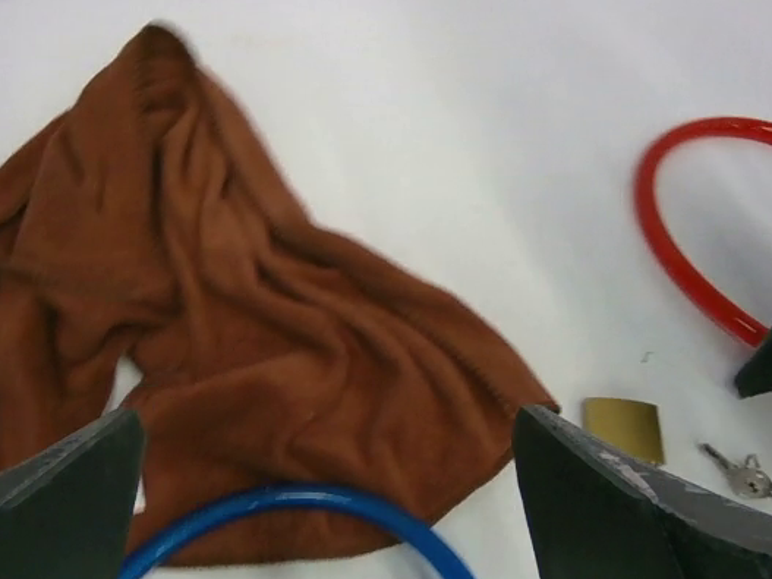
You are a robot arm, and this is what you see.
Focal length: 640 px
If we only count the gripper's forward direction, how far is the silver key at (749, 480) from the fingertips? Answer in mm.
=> 63 mm.
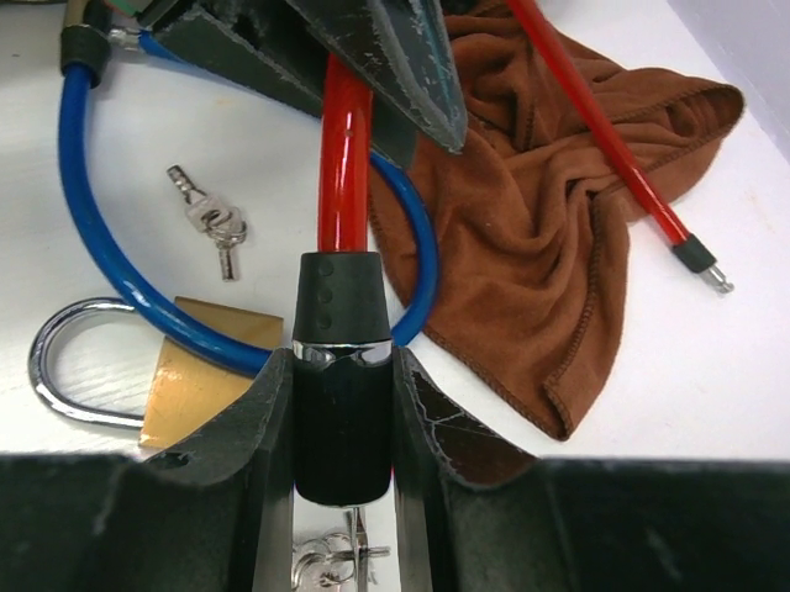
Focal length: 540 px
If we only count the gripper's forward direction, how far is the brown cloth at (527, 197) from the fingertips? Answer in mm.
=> 179 mm.
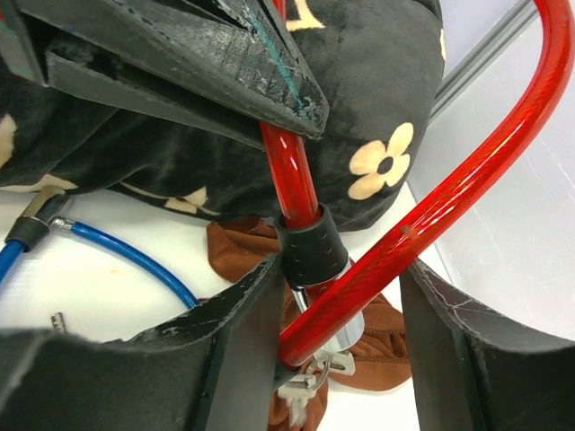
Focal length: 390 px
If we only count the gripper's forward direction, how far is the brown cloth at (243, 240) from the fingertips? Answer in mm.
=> 171 mm.
